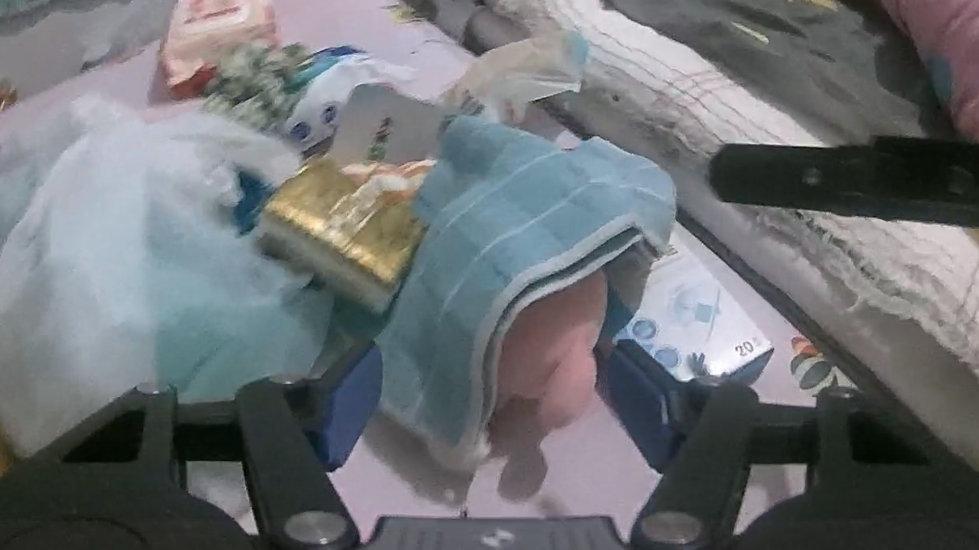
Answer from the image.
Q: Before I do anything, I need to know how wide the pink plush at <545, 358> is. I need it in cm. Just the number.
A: 3.5
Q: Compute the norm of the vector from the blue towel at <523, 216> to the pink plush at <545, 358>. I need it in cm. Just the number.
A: 5.7
